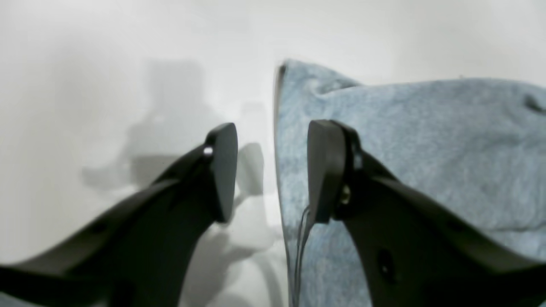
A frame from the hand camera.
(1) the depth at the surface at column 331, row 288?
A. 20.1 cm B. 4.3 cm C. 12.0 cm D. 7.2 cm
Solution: A
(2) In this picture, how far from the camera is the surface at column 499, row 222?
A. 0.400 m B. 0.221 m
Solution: B
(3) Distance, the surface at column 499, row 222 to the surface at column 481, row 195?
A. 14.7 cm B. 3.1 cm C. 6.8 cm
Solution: B
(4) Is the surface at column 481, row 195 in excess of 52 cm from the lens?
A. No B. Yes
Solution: A
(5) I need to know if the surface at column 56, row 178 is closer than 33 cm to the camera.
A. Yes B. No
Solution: A
